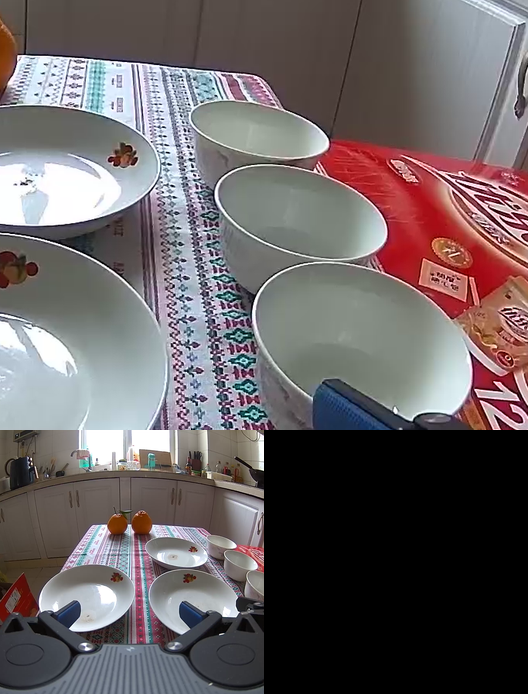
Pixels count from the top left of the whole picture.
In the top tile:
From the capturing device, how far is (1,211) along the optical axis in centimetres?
36.2

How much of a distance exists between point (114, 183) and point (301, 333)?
0.199m

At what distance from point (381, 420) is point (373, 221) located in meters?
0.267

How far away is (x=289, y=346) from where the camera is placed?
288 mm

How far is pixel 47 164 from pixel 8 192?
0.167 feet

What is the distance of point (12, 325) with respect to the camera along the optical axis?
0.277 metres

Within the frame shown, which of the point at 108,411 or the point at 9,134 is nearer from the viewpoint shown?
the point at 108,411

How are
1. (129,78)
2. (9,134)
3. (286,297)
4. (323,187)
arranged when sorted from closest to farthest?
1. (286,297)
2. (323,187)
3. (9,134)
4. (129,78)

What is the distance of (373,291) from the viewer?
1.001 ft

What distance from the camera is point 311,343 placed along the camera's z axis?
29.7 centimetres

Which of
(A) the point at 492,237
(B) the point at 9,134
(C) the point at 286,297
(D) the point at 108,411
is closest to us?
(D) the point at 108,411

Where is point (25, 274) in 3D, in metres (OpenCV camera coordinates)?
(-0.129, 0.032, 0.294)

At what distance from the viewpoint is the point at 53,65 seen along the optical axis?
625mm

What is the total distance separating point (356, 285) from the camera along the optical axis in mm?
305

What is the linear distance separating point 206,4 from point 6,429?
1.127 meters

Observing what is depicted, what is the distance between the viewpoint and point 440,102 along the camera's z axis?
102.9 centimetres

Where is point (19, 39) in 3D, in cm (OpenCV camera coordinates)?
(-51.0, -38.6, 112.0)

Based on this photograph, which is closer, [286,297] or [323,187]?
[286,297]

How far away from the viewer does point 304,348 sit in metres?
0.295

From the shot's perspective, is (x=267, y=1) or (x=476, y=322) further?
(x=267, y=1)

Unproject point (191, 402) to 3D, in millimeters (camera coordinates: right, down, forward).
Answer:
(-34, 92, 271)

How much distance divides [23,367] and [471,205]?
46.2 centimetres

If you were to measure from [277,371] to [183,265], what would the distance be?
0.151 metres
